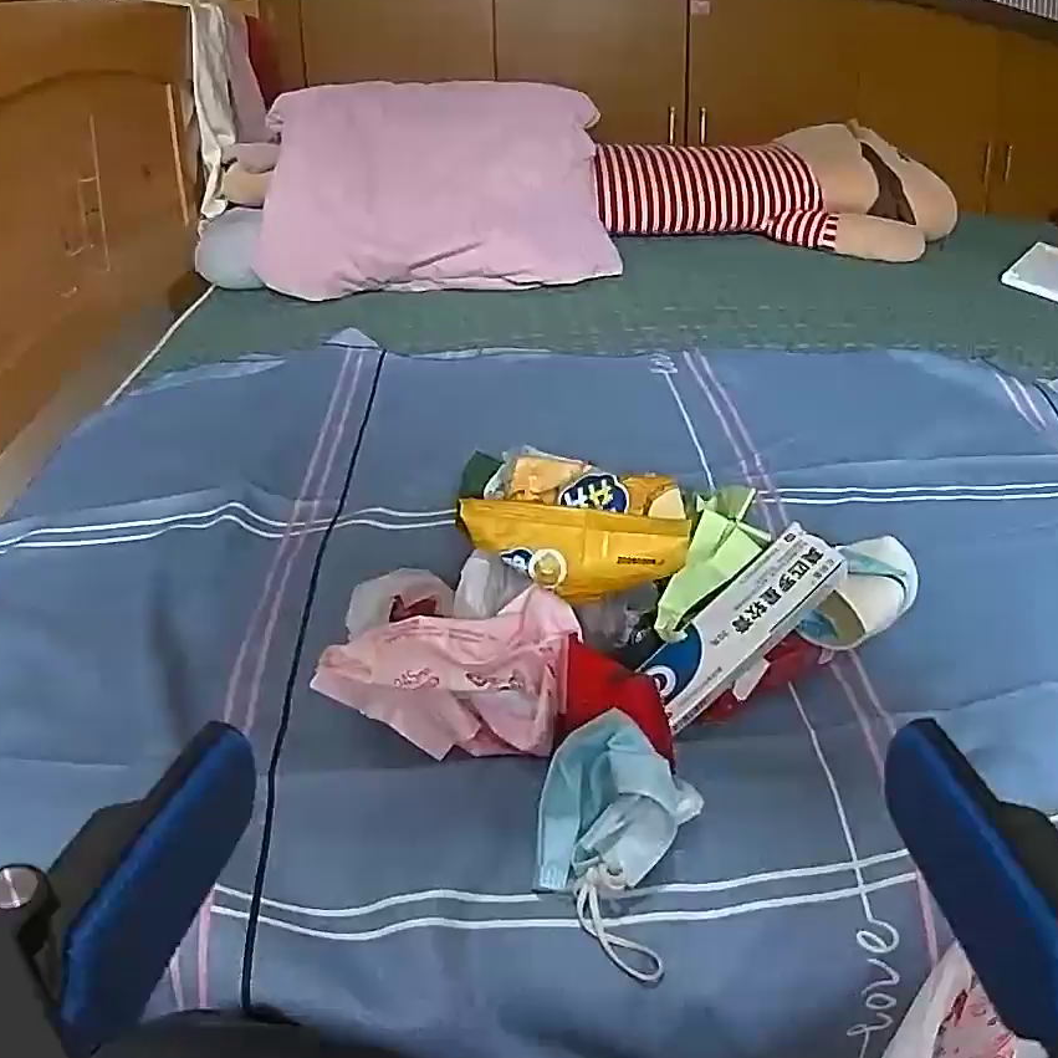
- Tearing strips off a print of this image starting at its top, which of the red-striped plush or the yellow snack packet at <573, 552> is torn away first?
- The red-striped plush.
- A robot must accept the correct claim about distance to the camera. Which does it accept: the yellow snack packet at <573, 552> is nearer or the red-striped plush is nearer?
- The yellow snack packet is nearer.
